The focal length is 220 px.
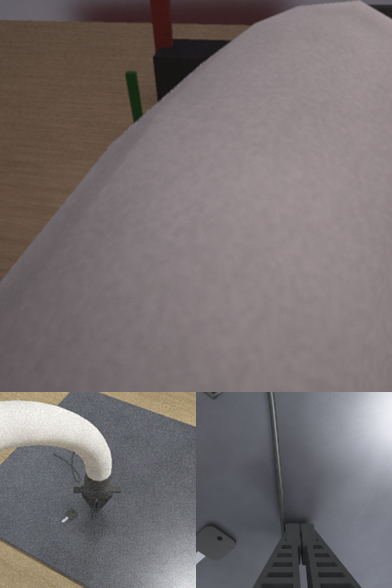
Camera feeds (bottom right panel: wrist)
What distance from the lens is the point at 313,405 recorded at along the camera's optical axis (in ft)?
0.379

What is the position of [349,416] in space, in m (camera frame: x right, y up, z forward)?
(0.029, 0.039, 0.119)

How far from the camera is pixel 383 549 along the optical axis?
16.6 cm

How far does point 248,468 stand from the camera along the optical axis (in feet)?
0.431

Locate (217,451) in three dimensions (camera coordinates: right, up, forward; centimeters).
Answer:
(-4.4, 2.2, 12.5)

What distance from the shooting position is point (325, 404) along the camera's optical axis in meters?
0.115

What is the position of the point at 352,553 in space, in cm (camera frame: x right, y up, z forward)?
(4.4, -4.7, 16.8)

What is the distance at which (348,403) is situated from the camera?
0.379 ft

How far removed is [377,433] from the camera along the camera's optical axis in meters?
0.124

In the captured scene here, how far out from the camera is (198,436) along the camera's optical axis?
0.121 metres

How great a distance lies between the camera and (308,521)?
5.98 inches

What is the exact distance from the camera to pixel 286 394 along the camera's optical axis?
0.112 meters
